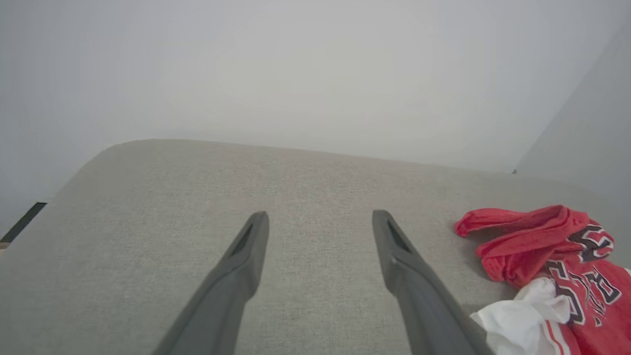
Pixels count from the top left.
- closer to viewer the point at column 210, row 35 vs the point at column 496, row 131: the point at column 210, row 35
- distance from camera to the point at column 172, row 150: 43.7 cm
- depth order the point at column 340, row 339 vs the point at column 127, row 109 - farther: the point at column 127, row 109
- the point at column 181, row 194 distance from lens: 35.5 cm
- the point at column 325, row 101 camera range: 58.1 cm
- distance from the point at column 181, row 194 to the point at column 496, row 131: 77.7 cm
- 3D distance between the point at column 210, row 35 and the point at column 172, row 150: 22.0 cm
